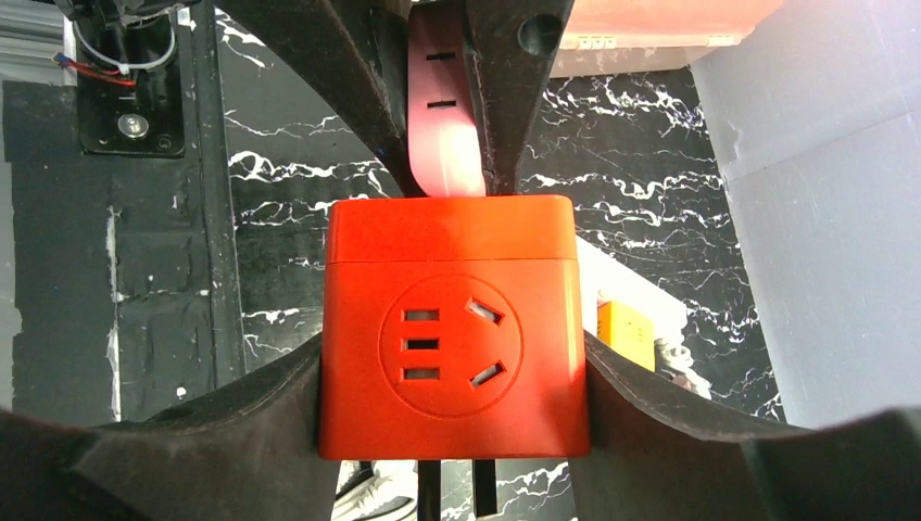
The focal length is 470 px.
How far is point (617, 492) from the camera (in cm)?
8.5
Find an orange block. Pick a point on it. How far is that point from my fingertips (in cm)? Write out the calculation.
Where the fingertips would meet: pixel (455, 325), depth ~ 14.9 cm
Orange block: pixel (452, 384), depth ~ 10.2 cm
Ahead = object depth - fingertip depth = 10.2 - 14.9 = -4.7 cm
Right of the fingertips ~ 0.0 cm
Down from the fingertips ~ 0.7 cm
Straight-line distance = sqrt(ahead**2 + right**2 + down**2) = sqrt((-4.7)**2 + 0.0**2 + 0.7**2) = 4.8 cm
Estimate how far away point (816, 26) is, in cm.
62.7
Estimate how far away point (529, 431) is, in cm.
9.9
